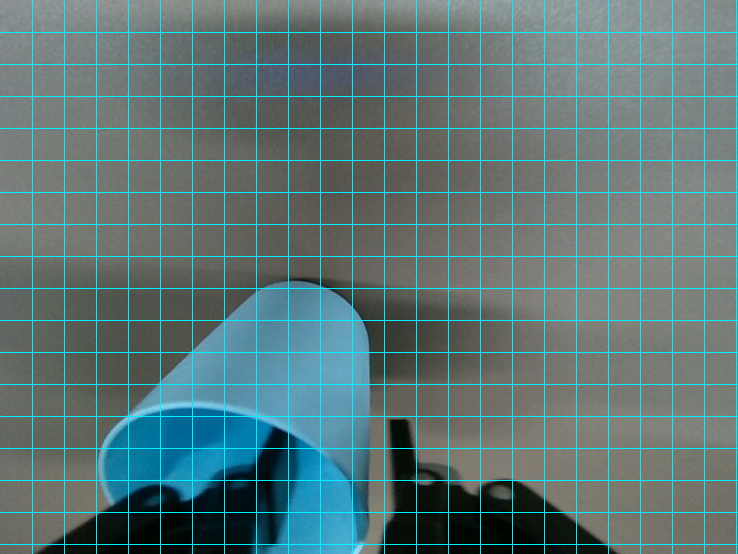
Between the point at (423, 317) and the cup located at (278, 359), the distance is 7.6 cm.
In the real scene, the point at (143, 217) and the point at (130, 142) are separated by 3.0 cm, point to point.
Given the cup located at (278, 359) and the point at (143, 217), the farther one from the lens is the point at (143, 217).
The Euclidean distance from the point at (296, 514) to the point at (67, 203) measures 15.3 cm.
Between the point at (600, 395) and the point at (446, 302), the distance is 8.2 cm.
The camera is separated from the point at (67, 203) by 18.2 cm.
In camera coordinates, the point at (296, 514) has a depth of 15.5 cm.
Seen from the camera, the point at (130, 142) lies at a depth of 16.6 cm.
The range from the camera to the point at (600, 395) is 19.4 cm.
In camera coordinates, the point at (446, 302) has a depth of 18.2 cm.
